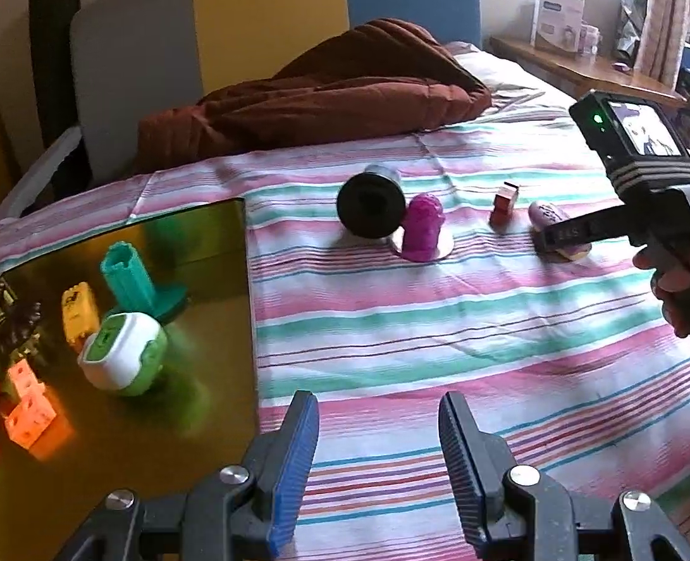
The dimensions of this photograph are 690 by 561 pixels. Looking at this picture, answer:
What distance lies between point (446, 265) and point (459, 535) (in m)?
0.208

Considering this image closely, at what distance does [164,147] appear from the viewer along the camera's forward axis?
1.514 feet

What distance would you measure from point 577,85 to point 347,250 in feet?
3.013

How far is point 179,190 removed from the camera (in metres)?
0.424

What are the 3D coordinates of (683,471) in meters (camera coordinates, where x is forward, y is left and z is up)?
(0.153, -0.213, -0.121)

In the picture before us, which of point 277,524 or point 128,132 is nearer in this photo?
point 277,524

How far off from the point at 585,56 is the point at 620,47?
0.327 metres

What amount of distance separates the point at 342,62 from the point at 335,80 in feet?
0.162

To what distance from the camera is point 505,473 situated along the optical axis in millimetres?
74

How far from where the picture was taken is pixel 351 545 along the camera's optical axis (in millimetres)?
157

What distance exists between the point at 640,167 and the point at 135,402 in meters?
0.351

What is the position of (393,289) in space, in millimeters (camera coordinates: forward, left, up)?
(289, -36, -7)

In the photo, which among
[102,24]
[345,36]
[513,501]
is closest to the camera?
[513,501]

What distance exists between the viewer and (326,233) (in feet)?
1.113

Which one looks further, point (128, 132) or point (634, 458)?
point (128, 132)

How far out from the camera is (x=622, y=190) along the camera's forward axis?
7.30 inches

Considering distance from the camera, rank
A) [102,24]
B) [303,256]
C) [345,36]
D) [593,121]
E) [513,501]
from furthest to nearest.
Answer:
[102,24]
[345,36]
[303,256]
[593,121]
[513,501]

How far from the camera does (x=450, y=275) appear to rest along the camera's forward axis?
29.7cm

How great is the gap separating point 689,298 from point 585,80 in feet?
2.998

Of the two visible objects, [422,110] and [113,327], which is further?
[422,110]

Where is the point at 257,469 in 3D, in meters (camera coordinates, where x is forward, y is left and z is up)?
(0.081, 0.021, -0.043)

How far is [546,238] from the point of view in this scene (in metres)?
0.259

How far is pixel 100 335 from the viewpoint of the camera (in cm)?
21.5
